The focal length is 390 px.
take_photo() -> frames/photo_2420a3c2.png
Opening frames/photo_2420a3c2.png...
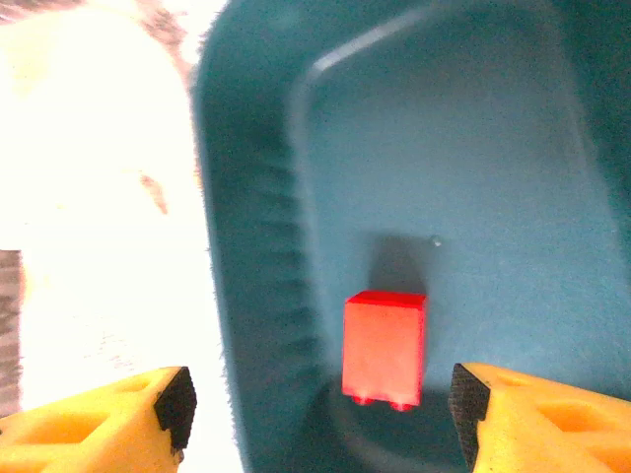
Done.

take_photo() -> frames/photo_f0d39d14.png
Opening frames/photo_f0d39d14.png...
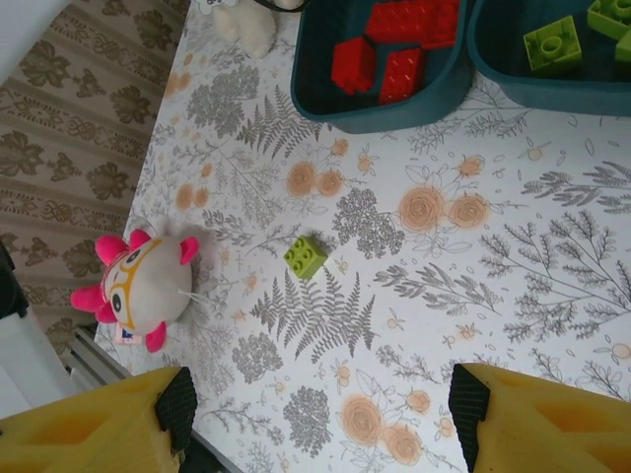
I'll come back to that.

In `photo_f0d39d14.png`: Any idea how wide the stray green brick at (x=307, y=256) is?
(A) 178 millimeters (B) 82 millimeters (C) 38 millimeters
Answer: C
